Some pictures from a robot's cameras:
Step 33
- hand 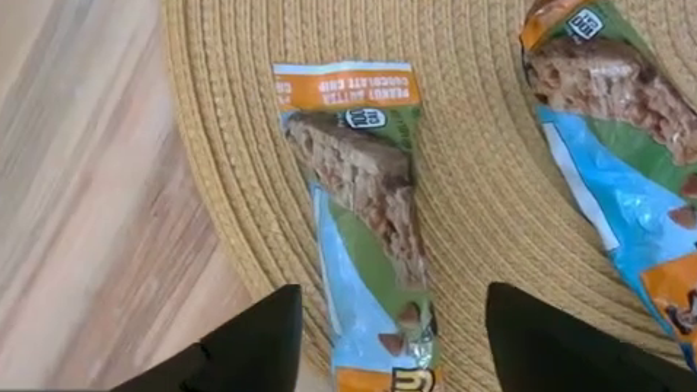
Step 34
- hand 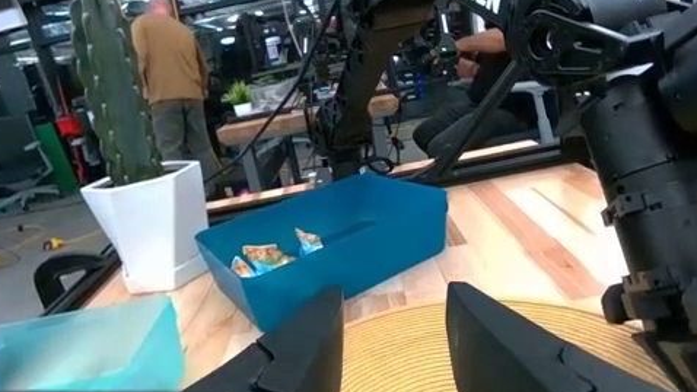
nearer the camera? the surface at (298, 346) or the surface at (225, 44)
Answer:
the surface at (298, 346)
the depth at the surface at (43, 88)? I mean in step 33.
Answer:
163 millimeters
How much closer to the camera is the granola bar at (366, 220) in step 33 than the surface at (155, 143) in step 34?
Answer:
475 millimeters
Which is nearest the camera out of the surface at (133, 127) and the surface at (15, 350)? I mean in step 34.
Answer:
the surface at (15, 350)
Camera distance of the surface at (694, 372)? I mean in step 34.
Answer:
222 millimeters
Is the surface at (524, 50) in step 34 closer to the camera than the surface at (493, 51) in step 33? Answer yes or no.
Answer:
no
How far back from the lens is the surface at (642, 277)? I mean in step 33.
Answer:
137 millimeters
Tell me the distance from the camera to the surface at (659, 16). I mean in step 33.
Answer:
148 millimeters
